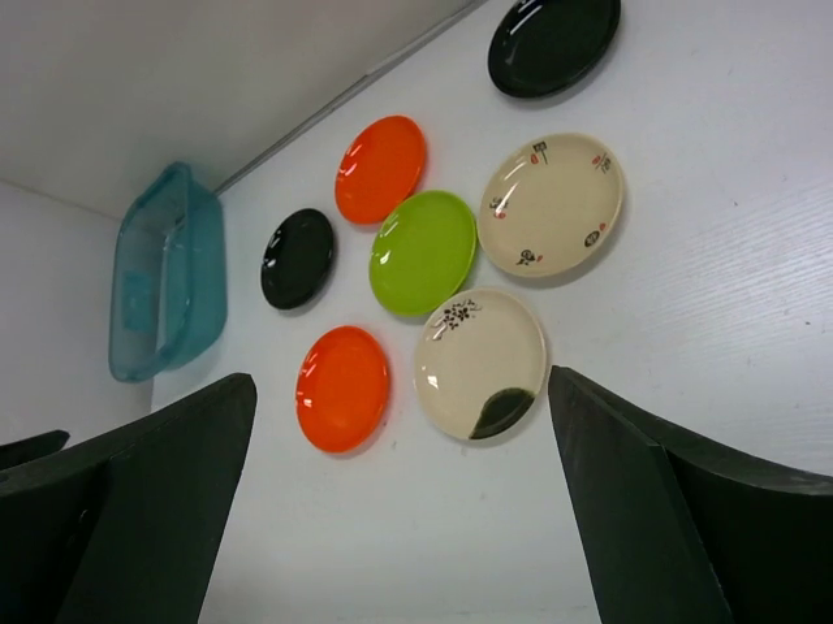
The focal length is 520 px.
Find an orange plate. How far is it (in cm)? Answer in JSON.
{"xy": [342, 377], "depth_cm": 62.6}
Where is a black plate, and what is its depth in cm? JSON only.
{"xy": [548, 42], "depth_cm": 55.8}
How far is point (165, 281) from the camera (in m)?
0.973
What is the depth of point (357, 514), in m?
0.568
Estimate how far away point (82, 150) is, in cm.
83.8
